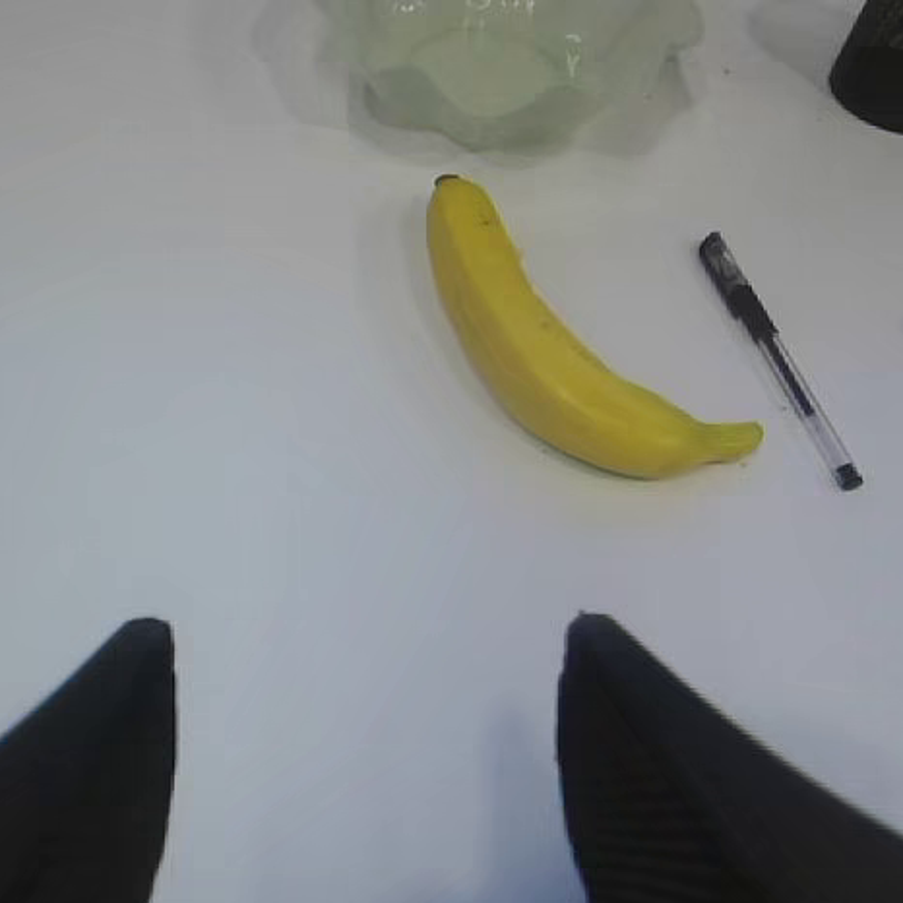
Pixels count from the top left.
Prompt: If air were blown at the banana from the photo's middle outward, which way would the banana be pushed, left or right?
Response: Right

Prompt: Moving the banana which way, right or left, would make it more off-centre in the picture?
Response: Right

